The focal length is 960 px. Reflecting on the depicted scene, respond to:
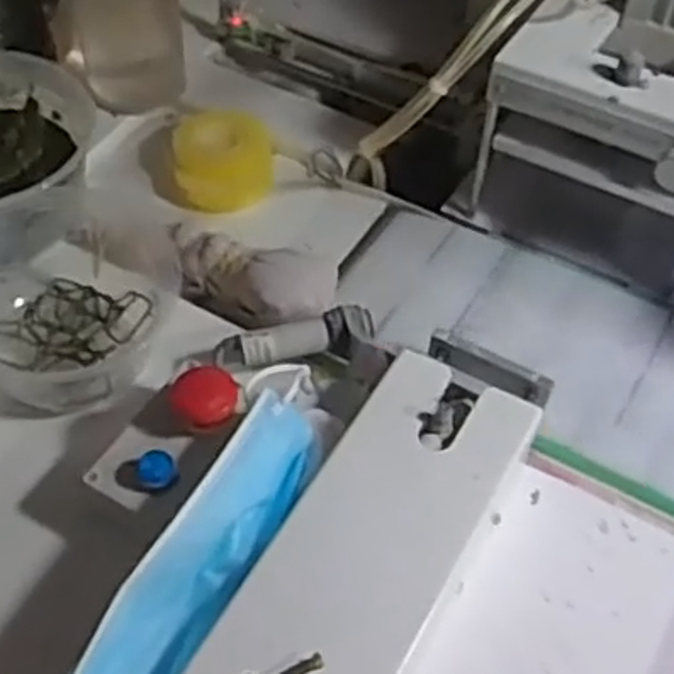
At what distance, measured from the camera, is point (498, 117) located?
0.518 meters

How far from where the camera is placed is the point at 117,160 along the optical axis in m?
0.617

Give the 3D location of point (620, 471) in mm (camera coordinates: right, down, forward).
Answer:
(137, 65, 466)

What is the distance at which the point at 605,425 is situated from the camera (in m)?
0.482

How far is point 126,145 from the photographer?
0.624 metres

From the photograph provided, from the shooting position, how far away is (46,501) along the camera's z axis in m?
0.446

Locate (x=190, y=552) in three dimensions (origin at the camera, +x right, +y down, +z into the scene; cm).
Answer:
(-6.0, 8.8, 38.5)

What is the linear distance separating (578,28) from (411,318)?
17.7 centimetres

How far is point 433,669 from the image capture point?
0.400 metres

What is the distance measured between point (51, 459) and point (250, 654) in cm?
16.1

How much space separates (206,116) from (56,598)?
322mm

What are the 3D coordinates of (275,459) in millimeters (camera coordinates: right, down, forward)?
(-27, 54, 414)

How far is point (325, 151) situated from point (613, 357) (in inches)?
9.03

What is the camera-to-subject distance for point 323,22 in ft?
2.341

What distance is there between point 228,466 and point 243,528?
29 millimetres

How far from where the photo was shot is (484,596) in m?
0.424

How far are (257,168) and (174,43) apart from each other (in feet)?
0.316

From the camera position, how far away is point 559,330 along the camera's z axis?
51.9 cm
